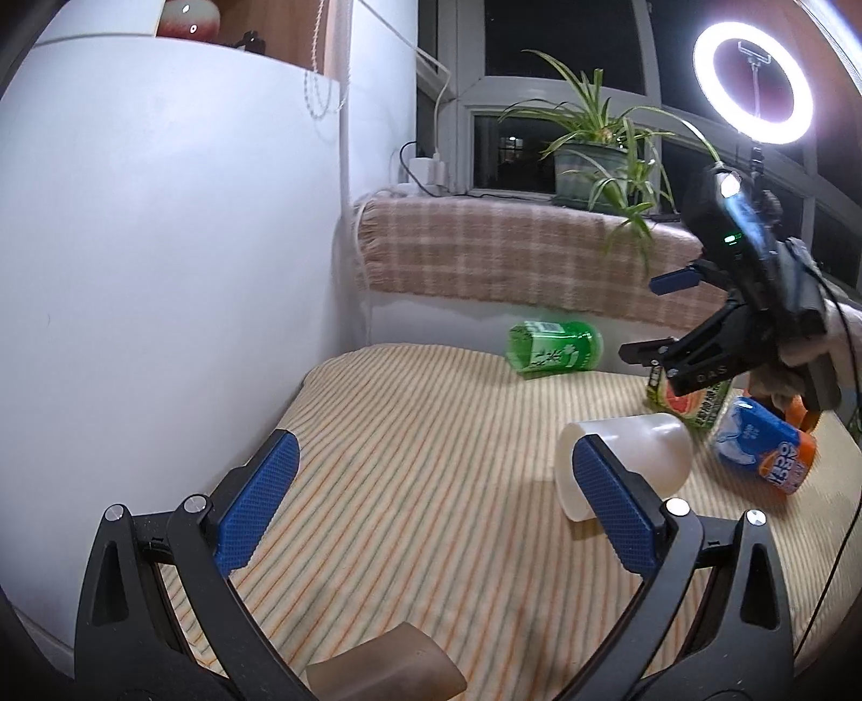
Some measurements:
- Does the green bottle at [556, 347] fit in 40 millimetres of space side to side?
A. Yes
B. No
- B
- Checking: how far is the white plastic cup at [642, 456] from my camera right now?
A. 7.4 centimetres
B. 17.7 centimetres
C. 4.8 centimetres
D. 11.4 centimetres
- B
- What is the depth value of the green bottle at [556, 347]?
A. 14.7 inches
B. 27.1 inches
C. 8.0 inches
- A
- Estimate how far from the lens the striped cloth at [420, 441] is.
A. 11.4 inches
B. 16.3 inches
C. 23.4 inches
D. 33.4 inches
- A
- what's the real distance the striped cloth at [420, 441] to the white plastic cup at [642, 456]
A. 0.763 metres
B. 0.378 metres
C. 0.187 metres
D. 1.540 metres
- C
